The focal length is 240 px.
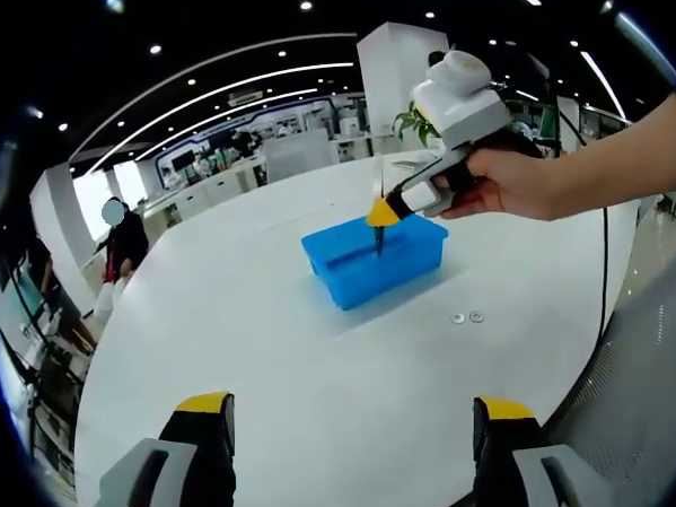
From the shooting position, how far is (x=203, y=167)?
14.440ft

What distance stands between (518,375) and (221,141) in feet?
18.64

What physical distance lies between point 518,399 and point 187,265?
65.0 centimetres

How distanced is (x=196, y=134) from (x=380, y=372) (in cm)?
585.5

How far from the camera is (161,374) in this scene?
234mm

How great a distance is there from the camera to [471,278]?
0.917 ft

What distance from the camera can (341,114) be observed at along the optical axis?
461.1cm

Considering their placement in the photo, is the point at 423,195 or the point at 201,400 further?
the point at 423,195

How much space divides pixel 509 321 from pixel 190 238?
826 millimetres

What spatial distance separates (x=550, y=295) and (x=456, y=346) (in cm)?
16.6

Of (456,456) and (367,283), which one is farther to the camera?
(367,283)

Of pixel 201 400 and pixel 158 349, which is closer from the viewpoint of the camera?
pixel 201 400

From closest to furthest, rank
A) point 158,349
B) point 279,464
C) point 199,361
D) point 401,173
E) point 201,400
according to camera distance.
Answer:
1. point 201,400
2. point 279,464
3. point 199,361
4. point 158,349
5. point 401,173

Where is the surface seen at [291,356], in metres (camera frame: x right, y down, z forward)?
(-0.051, 0.109, 0.235)

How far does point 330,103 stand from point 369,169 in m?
4.71

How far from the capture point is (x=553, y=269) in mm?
252

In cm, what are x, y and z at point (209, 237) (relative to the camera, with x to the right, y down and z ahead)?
(-37.3, -5.4, 61.9)

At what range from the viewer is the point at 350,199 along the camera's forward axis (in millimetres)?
613

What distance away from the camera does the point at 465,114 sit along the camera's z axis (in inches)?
5.45

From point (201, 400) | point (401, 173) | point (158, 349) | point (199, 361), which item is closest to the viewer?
point (201, 400)

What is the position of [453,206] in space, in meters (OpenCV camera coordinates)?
(0.115, -0.051, 0.219)

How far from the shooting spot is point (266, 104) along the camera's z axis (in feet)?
14.13

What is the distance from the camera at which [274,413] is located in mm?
179
